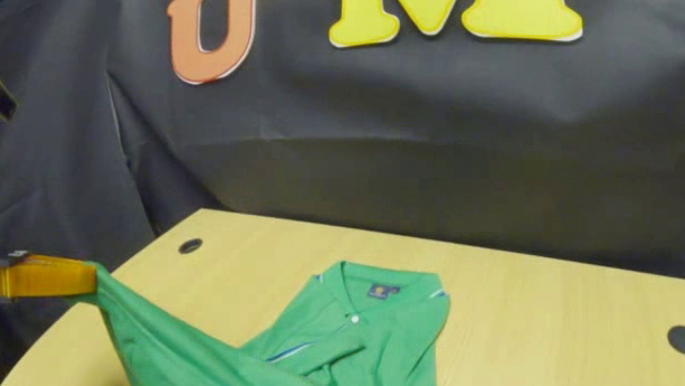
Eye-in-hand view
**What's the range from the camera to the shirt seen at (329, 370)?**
Looks like 32.1 cm.

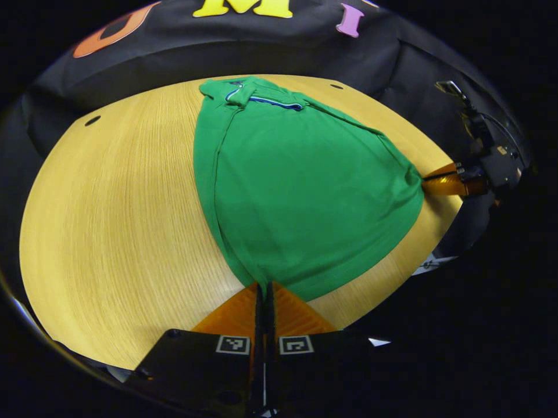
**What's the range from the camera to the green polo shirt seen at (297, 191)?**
Looks like 18.2 cm.

